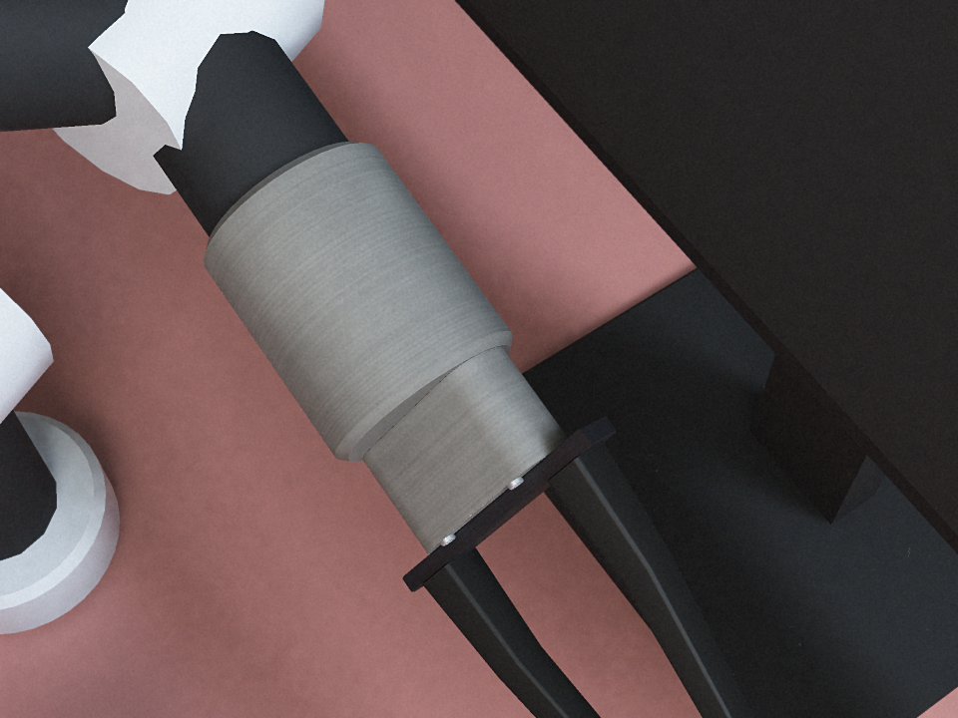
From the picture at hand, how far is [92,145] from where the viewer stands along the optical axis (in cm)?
47.7

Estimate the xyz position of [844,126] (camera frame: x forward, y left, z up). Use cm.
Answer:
(45.4, -11.3, 7.2)

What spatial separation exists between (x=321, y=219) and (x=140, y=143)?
0.239 ft

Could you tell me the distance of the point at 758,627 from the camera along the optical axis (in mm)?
609

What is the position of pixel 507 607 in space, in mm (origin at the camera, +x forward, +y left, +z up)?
(452, -9, -77)

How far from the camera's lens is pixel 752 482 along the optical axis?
2.106ft

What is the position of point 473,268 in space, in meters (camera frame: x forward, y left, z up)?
(0.710, 0.003, 0.044)

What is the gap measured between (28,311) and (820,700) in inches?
15.83

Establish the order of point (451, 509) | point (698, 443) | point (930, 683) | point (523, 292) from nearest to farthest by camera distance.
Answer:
point (451, 509) → point (930, 683) → point (698, 443) → point (523, 292)

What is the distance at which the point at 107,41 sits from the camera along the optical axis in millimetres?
428

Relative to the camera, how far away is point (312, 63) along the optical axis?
77.5 cm

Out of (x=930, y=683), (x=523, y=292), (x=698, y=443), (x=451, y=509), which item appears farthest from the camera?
(x=523, y=292)

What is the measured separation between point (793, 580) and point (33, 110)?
1.198 feet

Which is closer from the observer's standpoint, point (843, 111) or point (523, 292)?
point (843, 111)

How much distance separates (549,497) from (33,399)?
24.2cm

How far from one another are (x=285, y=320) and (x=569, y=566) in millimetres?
249

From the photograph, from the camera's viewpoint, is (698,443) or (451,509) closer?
(451,509)

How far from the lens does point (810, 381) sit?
1.836 ft

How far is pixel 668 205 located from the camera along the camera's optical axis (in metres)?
0.586

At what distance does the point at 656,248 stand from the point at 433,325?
31.5 centimetres

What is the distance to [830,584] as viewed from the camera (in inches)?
24.33

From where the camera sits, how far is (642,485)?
25.25 inches
